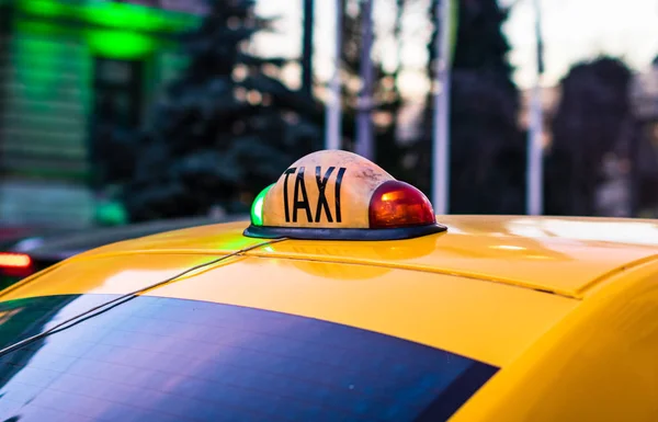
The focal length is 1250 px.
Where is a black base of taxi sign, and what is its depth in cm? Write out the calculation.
Position in the image: (342, 232)
Endpoints: (244, 232), (445, 230)
Span in pixels = √((445 − 244)² + (232 − 230)²) = 201 px
Physical span ≈ 34.2 cm
Depth = focal length × physical span / span in pixels = 1250 × 34.2 / 201 = 212.7 cm
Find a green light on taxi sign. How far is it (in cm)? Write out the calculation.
Position in the image: (259, 206)
Endpoints: (253, 224), (272, 183)
Span in pixels = √((272 − 253)² + (224 − 183)²) = 45 px
Physical span ≈ 8.1 cm
Depth = focal length × physical span / span in pixels = 1250 × 8.1 / 45 = 225.0 cm
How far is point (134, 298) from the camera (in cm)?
200.4
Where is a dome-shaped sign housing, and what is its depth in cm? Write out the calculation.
Position in the image: (341, 203)
Endpoints: (256, 198), (431, 205)
Span in pixels = √((431 − 256)² + (205 − 198)²) = 175 px
Physical span ≈ 29.6 cm
Depth = focal length × physical span / span in pixels = 1250 × 29.6 / 175 = 211.4 cm
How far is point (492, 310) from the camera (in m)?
1.759
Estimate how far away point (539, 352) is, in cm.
169.0
